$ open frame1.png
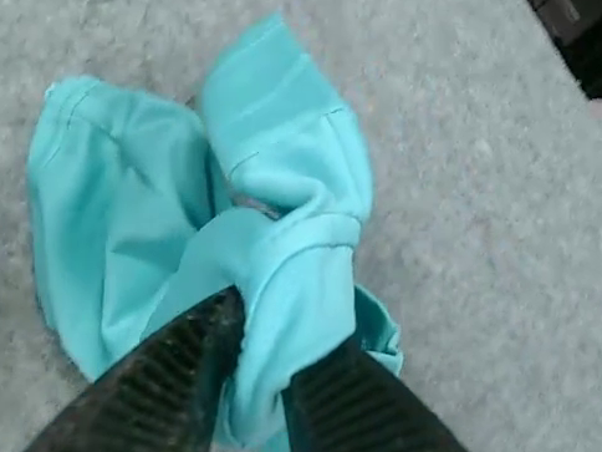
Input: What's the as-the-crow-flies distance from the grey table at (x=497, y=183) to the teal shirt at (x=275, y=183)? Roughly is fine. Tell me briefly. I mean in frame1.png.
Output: They're about 12 in apart.
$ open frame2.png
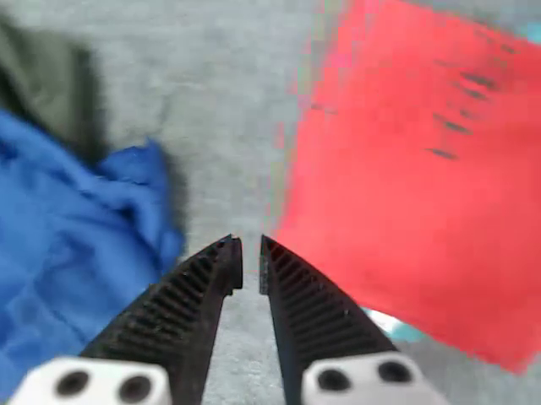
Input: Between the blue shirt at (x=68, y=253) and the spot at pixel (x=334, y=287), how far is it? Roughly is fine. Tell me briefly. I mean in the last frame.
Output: I'd say 7 in.
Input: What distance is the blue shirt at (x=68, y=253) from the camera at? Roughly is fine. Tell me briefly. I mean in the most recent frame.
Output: It's roughly 9 in from the lens.
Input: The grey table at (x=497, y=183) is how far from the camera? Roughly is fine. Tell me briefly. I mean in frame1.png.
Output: It's roughly 16 in from the lens.
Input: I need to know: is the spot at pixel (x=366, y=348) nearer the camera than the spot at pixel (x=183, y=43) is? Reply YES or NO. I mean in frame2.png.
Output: YES
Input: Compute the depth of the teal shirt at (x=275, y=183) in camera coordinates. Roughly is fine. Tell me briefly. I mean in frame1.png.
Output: I'd estimate 5 in.
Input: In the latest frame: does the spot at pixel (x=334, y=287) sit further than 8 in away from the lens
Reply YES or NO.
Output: NO
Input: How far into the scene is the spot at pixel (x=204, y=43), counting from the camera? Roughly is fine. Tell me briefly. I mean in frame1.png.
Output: It's about 14 in away.
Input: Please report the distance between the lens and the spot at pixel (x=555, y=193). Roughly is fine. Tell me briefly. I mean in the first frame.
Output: Depth: 17 in.
